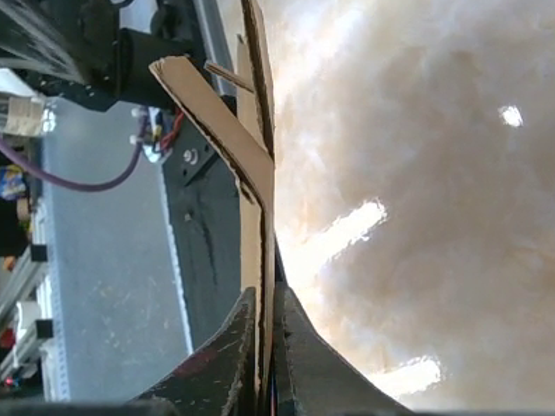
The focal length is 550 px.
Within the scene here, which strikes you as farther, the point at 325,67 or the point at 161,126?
the point at 161,126

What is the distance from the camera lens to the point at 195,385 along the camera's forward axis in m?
0.08

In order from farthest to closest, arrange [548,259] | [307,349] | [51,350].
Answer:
[51,350]
[548,259]
[307,349]

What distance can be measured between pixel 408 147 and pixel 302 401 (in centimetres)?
24.7

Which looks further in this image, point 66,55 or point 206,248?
point 206,248

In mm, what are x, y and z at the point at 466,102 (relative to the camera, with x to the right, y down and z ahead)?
(95, -53, 276)

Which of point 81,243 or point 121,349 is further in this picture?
point 81,243

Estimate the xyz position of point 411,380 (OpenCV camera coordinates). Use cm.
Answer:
(7.2, 9.3, 29.2)

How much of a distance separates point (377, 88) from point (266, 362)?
258 millimetres

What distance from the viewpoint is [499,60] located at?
0.26m

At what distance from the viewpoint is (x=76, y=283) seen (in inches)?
28.64

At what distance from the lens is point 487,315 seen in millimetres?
258

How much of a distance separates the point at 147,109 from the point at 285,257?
0.867ft

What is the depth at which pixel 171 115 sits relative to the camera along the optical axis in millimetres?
519

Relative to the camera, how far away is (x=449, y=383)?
272 millimetres

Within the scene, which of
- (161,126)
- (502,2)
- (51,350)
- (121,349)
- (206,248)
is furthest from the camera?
(51,350)

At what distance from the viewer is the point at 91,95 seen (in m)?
0.44

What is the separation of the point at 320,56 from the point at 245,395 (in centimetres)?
31.8

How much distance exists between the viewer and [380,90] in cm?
32.4

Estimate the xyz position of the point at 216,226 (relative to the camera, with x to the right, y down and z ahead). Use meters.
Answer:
(-0.050, 0.015, 0.455)

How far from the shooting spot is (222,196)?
1.484 feet

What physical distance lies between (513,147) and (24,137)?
0.86m

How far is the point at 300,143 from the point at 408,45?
0.10 metres
